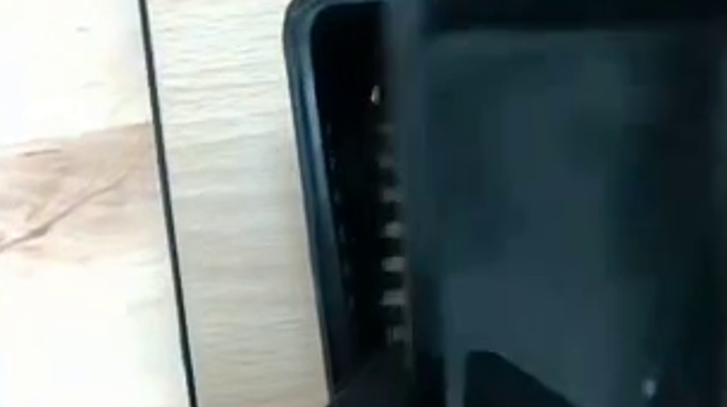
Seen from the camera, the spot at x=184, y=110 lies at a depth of 20.5cm.
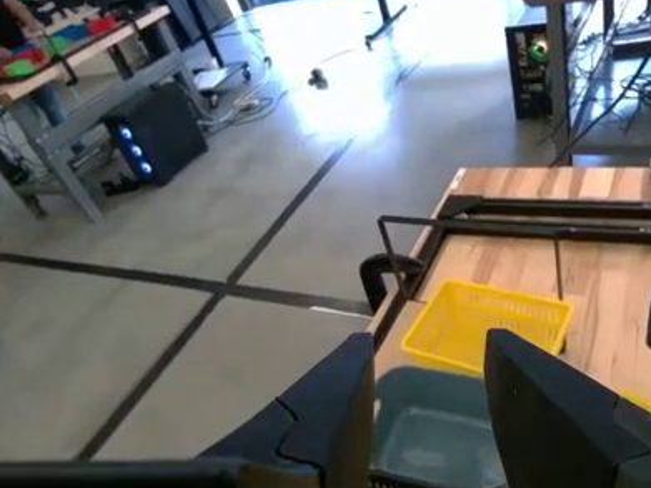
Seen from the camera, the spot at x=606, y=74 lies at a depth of 274.6cm.
